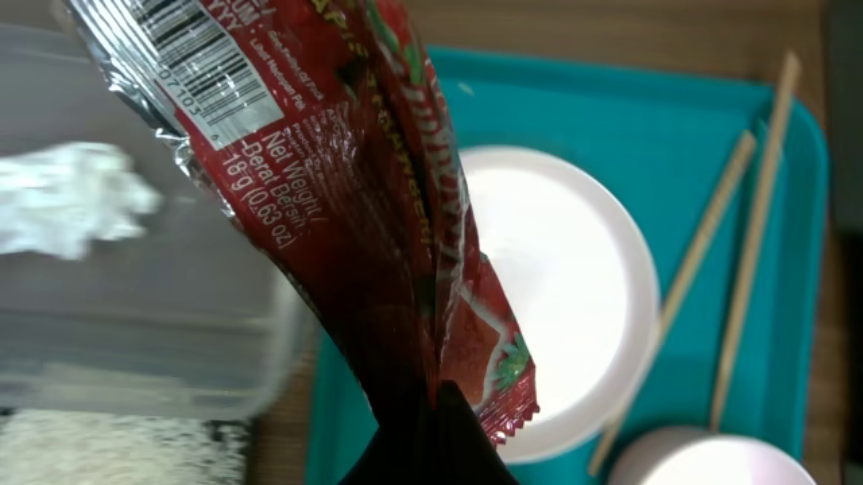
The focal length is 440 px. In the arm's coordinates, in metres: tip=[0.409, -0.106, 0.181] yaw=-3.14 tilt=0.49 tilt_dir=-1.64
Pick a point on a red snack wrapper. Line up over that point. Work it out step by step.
Red snack wrapper: pixel (337, 175)
Going straight down, the gripper lands at: (420, 307)
Error right in the picture ≈ -0.019 m
Error up in the picture ≈ 0.046 m
Picture right, in the arm's axes = (cos(yaw), sin(yaw)) = (cos(-3.14), sin(-3.14)) = (-1.000, -0.002)
Picture up, in the arm's axes = (-sin(yaw), cos(yaw)) = (0.002, -1.000)
Move = error right * picture right + error up * picture up = -0.019 * (-1.000, -0.002) + 0.046 * (0.002, -1.000) = (0.019, -0.046) m
Goal = tip + move = (0.409, -0.106) + (0.019, -0.046) = (0.428, -0.152) m
Length of the move = sqrt(0.019^2 + (-0.046)^2) = 0.050 m
Already lined up (within 0.02 m)? 0.050 >= 0.02, so no
